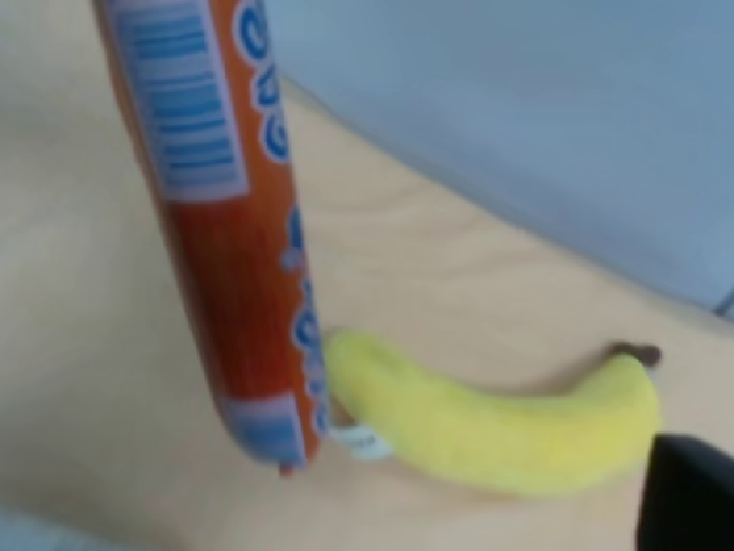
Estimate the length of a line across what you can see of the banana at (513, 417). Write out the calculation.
Physical span ≈ 15.0 cm
Endpoints: (343, 409), (659, 425)
Apparent span = √((659 - 343)² + (425 - 409)²) = 316 px
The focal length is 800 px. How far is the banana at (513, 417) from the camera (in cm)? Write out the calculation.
Distance from the camera = focal length · physical span / apparent span = 800 · 15.0 / 316 = 38.0 cm
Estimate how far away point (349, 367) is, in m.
0.384
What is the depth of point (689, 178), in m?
0.414
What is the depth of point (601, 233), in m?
0.477
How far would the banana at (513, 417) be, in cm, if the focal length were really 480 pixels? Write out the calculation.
Distance from the camera = focal length · physical span / apparent span = 480 · 15.0 / 316 = 22.8 cm
